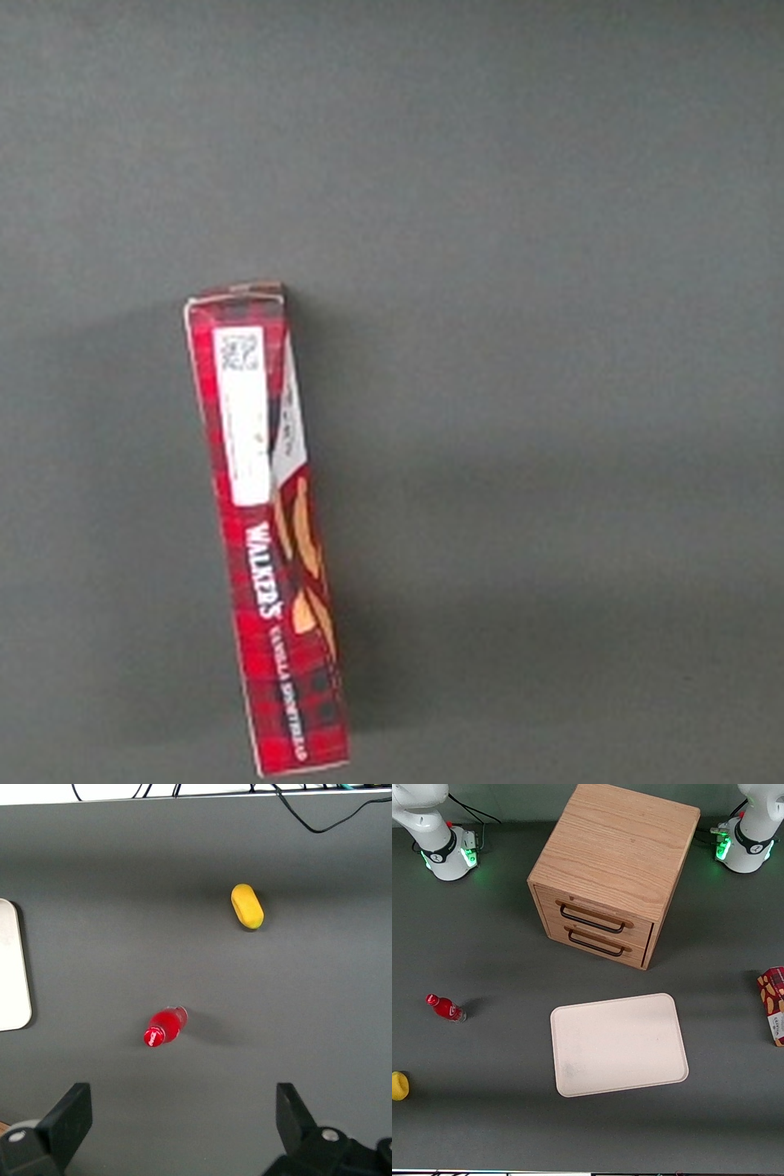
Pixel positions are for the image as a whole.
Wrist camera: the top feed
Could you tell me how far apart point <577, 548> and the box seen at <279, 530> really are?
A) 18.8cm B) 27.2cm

A) 18.8cm

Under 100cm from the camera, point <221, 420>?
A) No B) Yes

B) Yes

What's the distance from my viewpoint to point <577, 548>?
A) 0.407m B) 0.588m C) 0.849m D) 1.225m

B) 0.588m

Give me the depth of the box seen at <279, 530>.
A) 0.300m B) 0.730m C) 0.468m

C) 0.468m

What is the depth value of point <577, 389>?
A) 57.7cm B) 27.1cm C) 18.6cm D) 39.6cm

A) 57.7cm

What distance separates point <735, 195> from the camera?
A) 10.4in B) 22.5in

B) 22.5in

